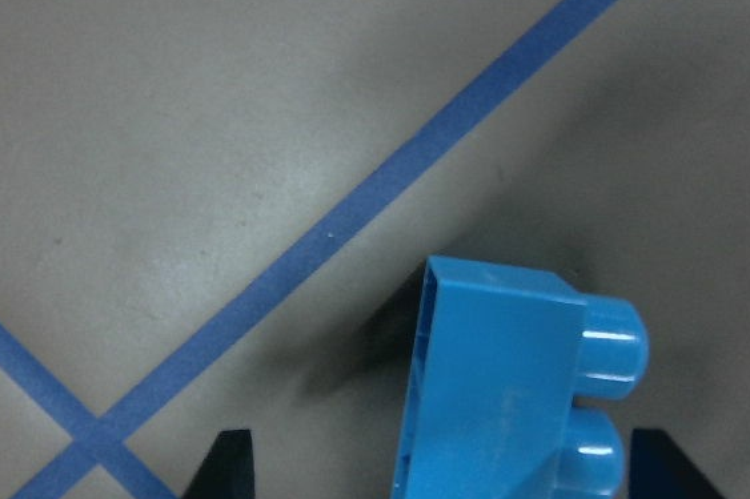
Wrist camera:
Q: Looking down from my wrist, is the blue block located at column 498, row 455 off to my left?
A: nope
Q: So how far away from us is the blue block located at column 498, row 455 in this picture in cm? Round it.
A: 15
